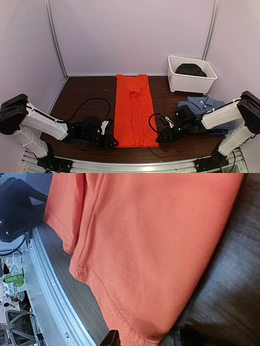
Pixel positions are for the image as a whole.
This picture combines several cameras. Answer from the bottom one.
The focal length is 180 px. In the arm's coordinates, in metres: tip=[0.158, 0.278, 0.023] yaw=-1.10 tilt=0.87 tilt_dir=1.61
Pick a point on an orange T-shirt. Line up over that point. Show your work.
Orange T-shirt: at (152, 223)
Where the gripper would land: (154, 335)
Error right in the picture ≈ -0.002 m
Error up in the picture ≈ 0.064 m
Picture right, in the arm's axes = (cos(yaw), sin(yaw)) = (cos(-1.10), sin(-1.10)) = (0.454, -0.891)
Picture up, in the arm's axes = (-sin(yaw), cos(yaw)) = (0.891, 0.454)
Move = error right × picture right + error up × picture up = -0.002 × (0.454, -0.891) + 0.064 × (0.891, 0.454) = (0.056, 0.031) m
Target = tip + move = (0.158, 0.278) + (0.056, 0.031) = (0.214, 0.309) m
Distance to move = √(0.056² + 0.031²) = 0.064 m
Lined up to begin with (within 0.02 m)? 0.064 ≥ 0.02, so no
